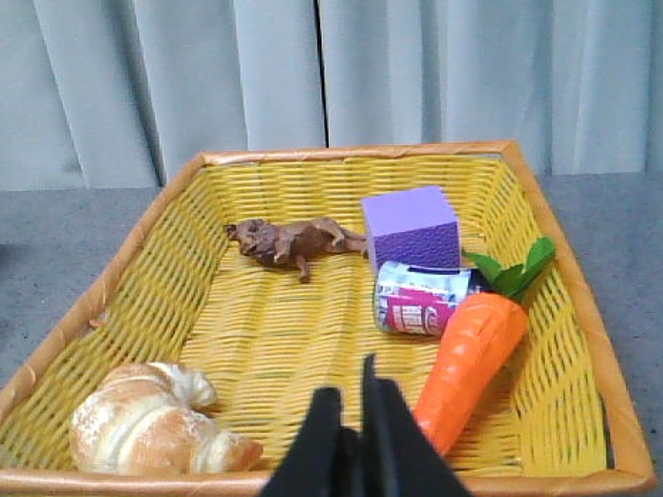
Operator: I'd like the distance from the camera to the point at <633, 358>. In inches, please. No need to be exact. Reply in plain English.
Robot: That's 17 in.
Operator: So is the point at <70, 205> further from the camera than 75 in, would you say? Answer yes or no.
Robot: No
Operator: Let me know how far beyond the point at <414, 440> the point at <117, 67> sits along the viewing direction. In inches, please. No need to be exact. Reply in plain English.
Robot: About 25 in further away.
